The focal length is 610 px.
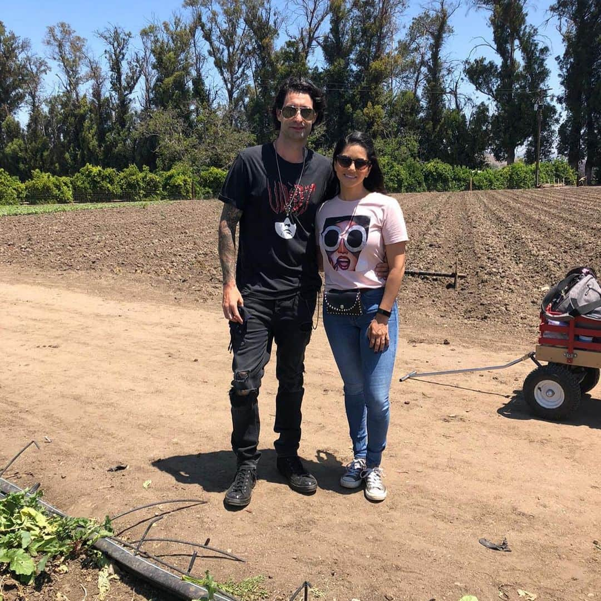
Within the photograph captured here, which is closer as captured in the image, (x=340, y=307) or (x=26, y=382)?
(x=340, y=307)

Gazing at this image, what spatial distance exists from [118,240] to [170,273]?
4.26 m

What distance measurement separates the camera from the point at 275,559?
2758 millimetres

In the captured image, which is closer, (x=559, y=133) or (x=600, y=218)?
(x=600, y=218)

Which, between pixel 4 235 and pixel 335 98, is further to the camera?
pixel 335 98

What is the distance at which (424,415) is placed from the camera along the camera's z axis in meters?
4.60

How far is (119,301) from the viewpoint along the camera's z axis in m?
8.96

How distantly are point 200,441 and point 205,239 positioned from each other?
1137cm

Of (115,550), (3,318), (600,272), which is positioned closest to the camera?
(115,550)

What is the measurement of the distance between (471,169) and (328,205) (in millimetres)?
56711

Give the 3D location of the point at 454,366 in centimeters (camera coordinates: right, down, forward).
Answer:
(149, 64, 591)

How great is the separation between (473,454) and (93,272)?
887 centimetres

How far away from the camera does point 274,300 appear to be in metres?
3.19

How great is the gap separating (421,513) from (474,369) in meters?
2.64

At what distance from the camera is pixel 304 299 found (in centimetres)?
325

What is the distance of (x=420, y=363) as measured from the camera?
5988 millimetres

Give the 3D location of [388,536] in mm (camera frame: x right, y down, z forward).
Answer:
(427, 1141, 2951)

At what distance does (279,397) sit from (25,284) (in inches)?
326

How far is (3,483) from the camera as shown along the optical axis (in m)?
3.28

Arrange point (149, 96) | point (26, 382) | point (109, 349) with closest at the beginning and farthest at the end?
point (26, 382) < point (109, 349) < point (149, 96)

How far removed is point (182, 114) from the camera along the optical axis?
183ft

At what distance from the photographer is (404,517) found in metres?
3.13

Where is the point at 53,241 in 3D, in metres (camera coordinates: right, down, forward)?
(-5.81, -1.39, 14.38)
